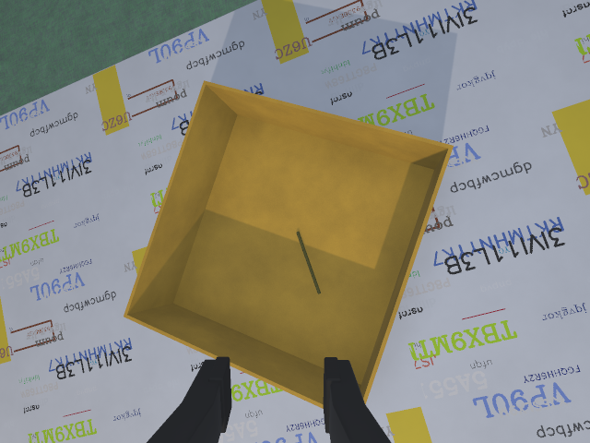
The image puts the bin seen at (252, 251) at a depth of 0.403m.
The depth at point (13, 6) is 1.622m.
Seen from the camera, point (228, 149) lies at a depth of 0.419m.
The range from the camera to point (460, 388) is 0.350m.
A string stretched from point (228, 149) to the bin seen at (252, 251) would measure 0.117m.
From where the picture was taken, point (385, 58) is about 0.390m away.
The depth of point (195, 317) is 0.400m.
